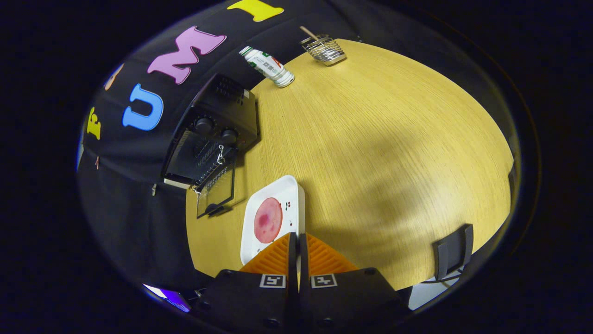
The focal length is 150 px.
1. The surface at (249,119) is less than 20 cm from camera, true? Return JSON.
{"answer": false}
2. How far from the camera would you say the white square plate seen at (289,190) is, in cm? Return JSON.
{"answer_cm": 20.3}
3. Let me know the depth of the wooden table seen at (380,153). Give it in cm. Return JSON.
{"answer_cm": 18.4}
